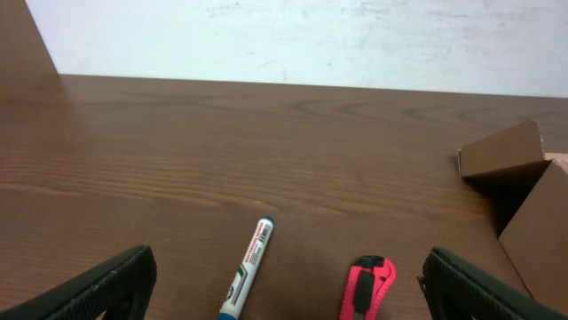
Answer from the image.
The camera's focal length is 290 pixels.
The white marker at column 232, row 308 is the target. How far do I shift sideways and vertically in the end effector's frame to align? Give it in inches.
In the gripper's frame, pointing the fingers straight at the white marker at column 232, row 308 calls for a shift of 1.6 inches left and 4.8 inches down.

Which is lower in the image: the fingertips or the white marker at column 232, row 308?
The white marker at column 232, row 308 is lower in the image.

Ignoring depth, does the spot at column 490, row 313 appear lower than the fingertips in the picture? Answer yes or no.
Yes.

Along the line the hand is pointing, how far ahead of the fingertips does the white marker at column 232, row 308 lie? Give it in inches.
Approx. 2.9 inches.

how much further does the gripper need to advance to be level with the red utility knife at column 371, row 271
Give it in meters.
Approx. 0.107 meters.

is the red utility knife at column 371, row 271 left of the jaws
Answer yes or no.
no

